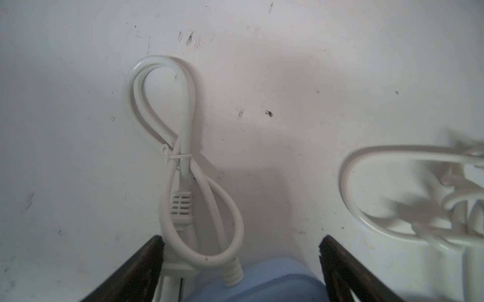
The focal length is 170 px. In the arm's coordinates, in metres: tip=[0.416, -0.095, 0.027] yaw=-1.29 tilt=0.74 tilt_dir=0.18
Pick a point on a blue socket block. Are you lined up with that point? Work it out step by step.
Blue socket block: pixel (261, 285)
Where the gripper would land if lowered vertically: (236, 237)
Error right in the image ≈ 0.013 m
Error up in the image ≈ -0.020 m
Image right, in the arm's axes = (cos(yaw), sin(yaw)) = (cos(-1.29), sin(-1.29)) = (0.277, -0.961)
Image up, in the arm's axes = (-sin(yaw), cos(yaw)) = (0.961, 0.277)
Move = error right * image right + error up * image up = 0.013 * (0.277, -0.961) + (-0.020) * (0.961, 0.277) = (-0.016, -0.018) m
New position = tip + move = (0.416, -0.095) + (-0.016, -0.018) = (0.400, -0.113) m
Length of the move = sqrt((-0.016)^2 + (-0.018)^2) = 0.024 m
Lined up (within 0.02 m)? 0.024 >= 0.02, so no
